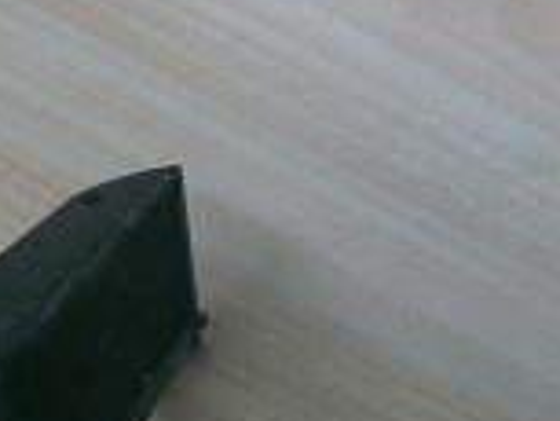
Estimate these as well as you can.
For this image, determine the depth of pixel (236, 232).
~112 mm
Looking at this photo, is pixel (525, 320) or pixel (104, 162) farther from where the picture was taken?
pixel (104, 162)
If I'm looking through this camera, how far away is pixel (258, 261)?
~110 mm
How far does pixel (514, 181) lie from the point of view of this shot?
~106 mm
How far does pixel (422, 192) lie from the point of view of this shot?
~109 mm
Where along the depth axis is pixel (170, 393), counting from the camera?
~105 mm
